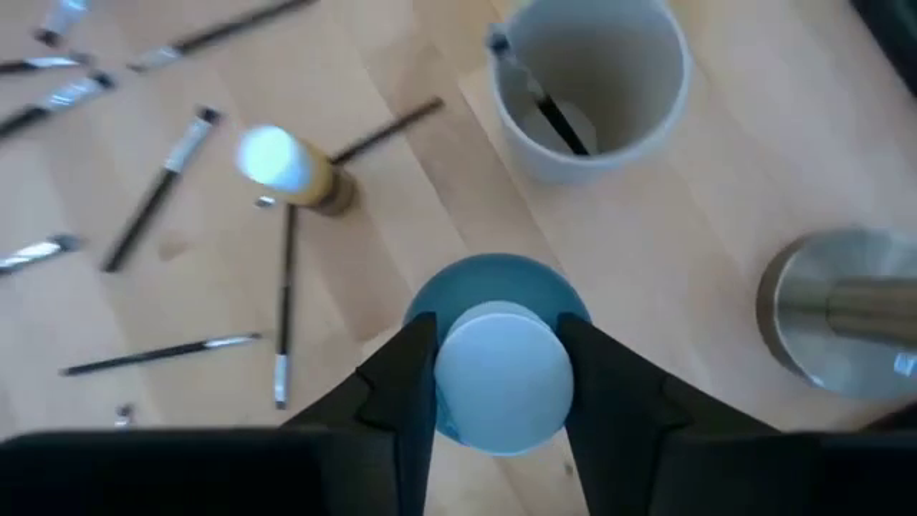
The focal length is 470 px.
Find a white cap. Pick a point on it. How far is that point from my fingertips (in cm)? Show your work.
Where the fingertips would meet: pixel (501, 333), depth: about 10.9 cm
White cap: pixel (272, 162), depth: about 21.1 cm
Ahead = object depth - fingertip depth = 21.1 - 10.9 = 10.2 cm
Right of the fingertips: about -9.4 cm
Down from the fingertips: about -6.0 cm
Total distance = sqrt(ahead^2 + right^2 + down^2) = sqrt(10.2^2 + (-9.4)^2 + (-6.0)^2) = 15.1 cm
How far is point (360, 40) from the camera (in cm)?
31.4
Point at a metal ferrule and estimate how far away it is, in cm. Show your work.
Location: (195, 134)
Opposite edges: (170, 170), (205, 121)
Apparent size = sqrt((205 - 170)^2 + (170 - 121)^2) = 60 px
True size: about 4.1 cm
Distance = focal length * true size / apparent size = 470 * 4.1 / 60 = 32.1 cm
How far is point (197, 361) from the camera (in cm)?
30.8
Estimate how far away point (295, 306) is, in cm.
30.6
